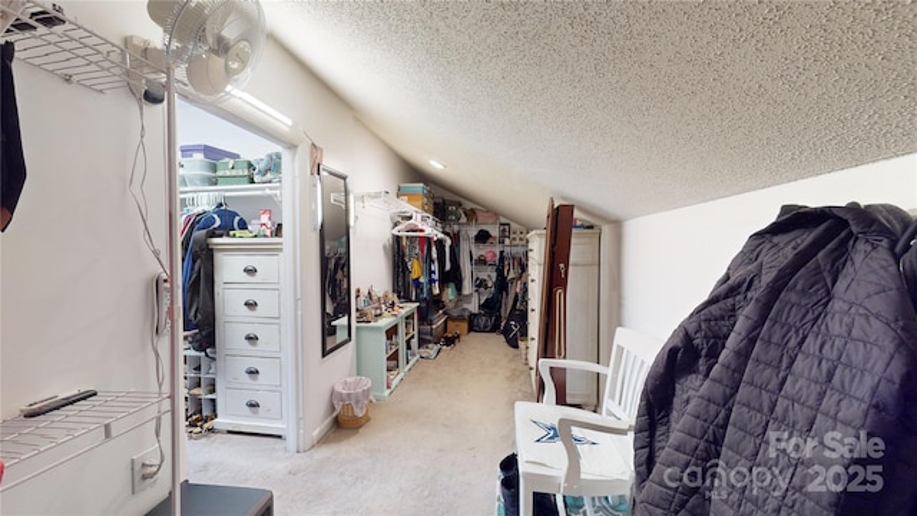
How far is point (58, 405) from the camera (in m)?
0.972
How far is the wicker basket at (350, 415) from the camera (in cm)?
268.4
